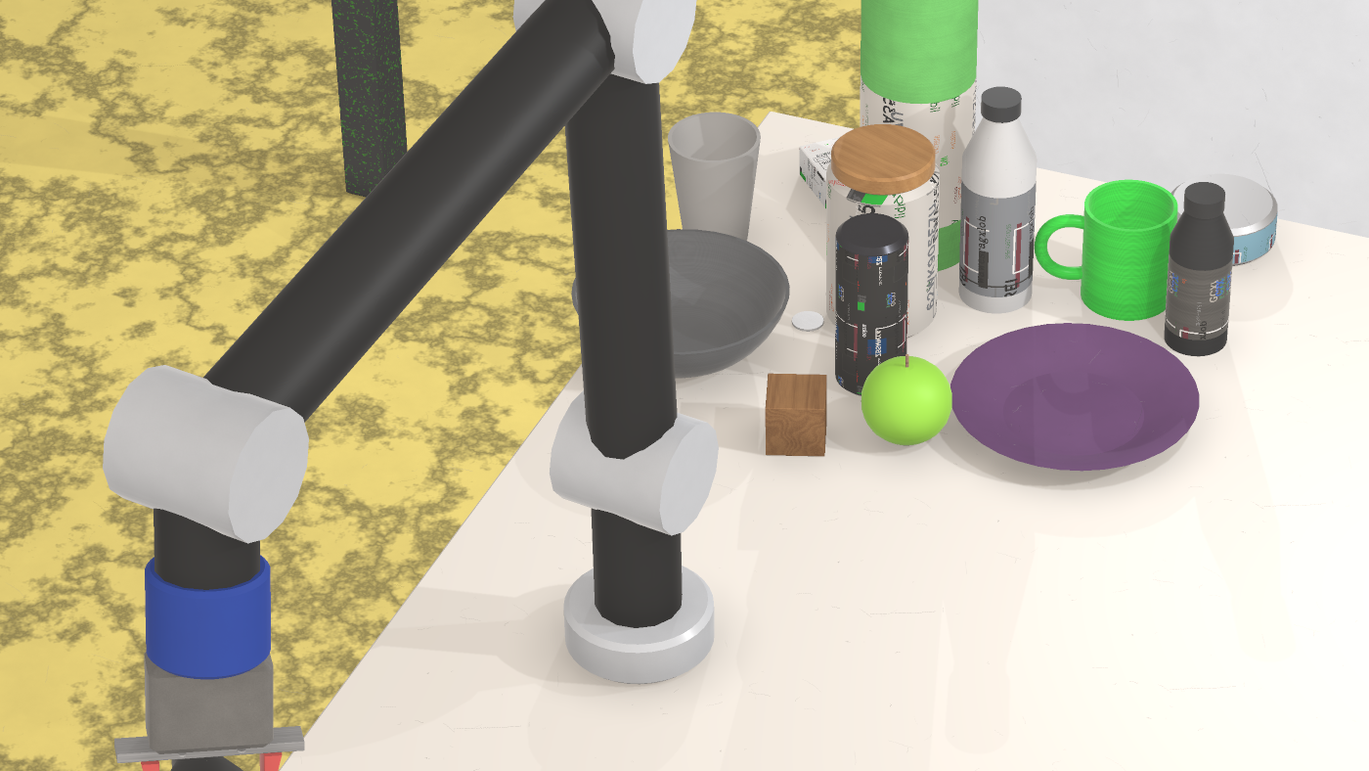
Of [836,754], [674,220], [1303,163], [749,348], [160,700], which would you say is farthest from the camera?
[674,220]

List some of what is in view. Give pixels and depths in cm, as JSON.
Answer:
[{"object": "bottle", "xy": [1199, 274], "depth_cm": 315.2}, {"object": "coin", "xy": [808, 321], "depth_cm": 323.8}]

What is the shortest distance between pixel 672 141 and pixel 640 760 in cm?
62.5

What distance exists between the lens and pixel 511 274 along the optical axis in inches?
184.58

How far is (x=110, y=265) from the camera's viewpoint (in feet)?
15.473

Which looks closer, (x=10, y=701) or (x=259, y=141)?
(x=10, y=701)

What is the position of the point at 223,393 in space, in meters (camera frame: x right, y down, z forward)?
(-0.256, 0.005, 2.363)

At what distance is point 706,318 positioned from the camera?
324.0cm

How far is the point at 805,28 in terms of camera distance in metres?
5.093

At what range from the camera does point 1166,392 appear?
3140 millimetres

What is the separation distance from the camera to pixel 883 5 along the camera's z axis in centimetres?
316.2

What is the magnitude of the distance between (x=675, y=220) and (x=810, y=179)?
139.0 cm

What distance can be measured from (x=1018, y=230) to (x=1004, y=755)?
1.702 ft

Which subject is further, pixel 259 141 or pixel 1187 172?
pixel 259 141

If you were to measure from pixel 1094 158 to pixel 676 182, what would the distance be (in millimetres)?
640

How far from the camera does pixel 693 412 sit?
3151 millimetres

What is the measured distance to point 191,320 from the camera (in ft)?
15.186

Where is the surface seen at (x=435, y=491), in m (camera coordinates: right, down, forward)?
(-0.255, 0.109, 4.375)
